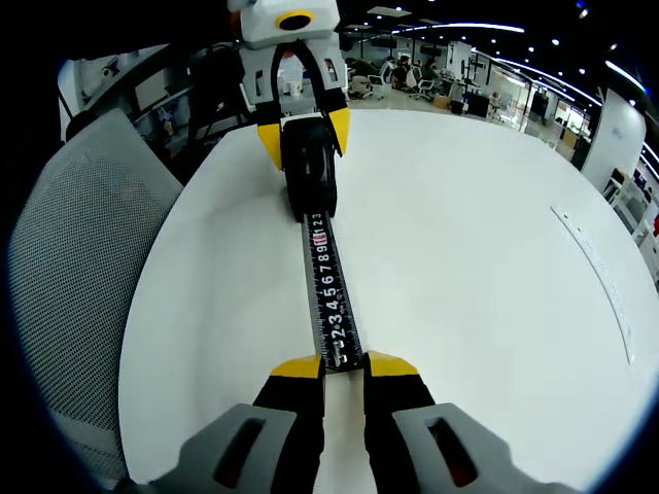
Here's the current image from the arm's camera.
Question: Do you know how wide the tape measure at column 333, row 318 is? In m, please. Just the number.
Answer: 0.025

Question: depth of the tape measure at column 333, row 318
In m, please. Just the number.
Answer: 0.133

